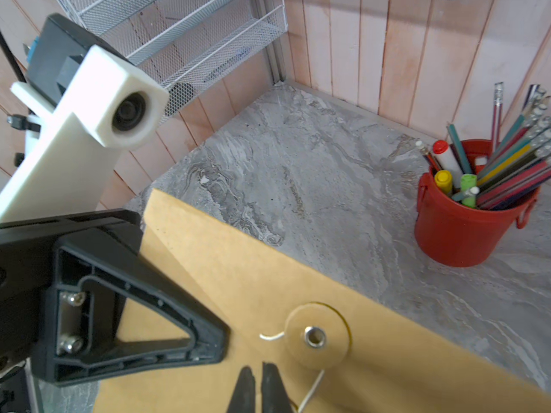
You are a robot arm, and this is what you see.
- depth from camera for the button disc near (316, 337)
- Around 0.112 meters
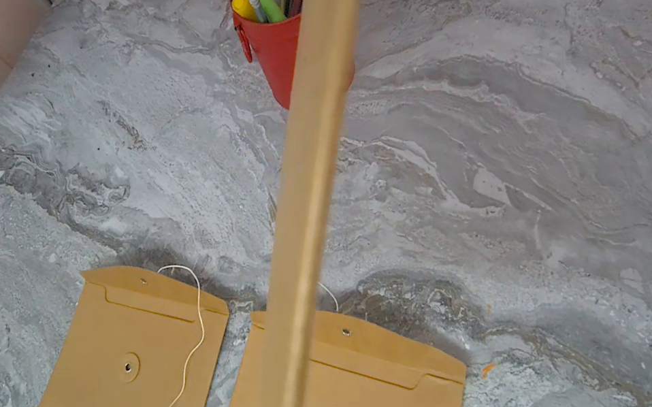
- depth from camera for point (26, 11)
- Around 0.671 meters
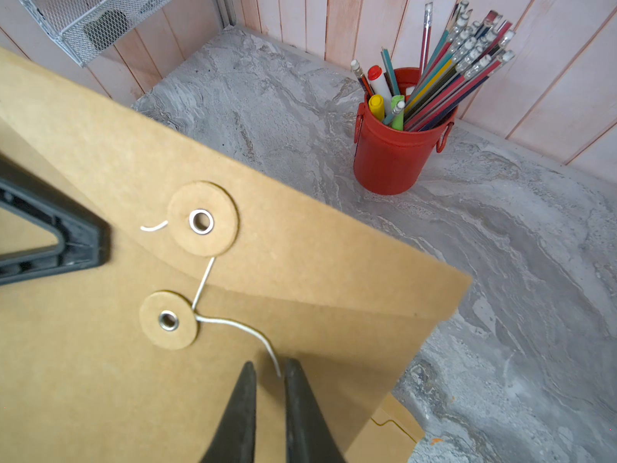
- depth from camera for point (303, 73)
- Around 0.510 meters
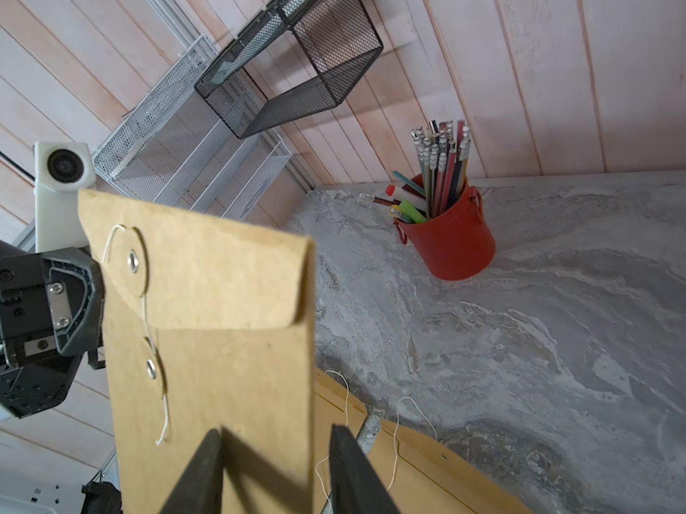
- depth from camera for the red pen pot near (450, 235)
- Around 0.442 meters
